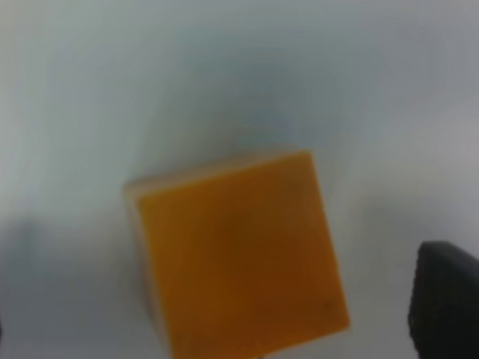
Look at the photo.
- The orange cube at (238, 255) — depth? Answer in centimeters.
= 12.4
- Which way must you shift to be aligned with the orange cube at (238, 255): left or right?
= right
